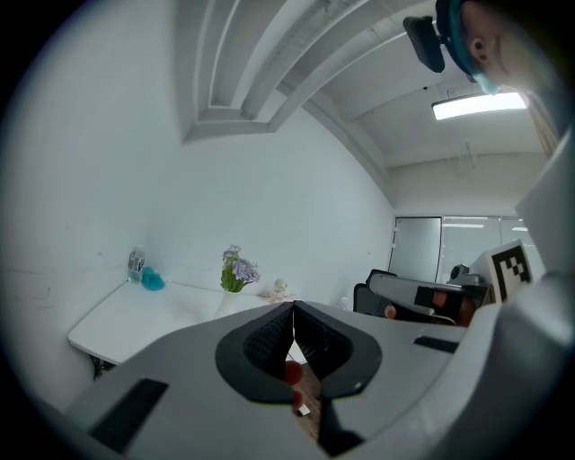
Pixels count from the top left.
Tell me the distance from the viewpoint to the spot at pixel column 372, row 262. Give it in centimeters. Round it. 186 cm
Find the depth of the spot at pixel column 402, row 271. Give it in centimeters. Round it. 206 cm
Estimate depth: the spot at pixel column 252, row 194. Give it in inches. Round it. 35 in
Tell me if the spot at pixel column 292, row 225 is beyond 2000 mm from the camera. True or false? false
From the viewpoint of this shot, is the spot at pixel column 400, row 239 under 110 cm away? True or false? false
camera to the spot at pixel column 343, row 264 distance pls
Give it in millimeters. 1447 mm
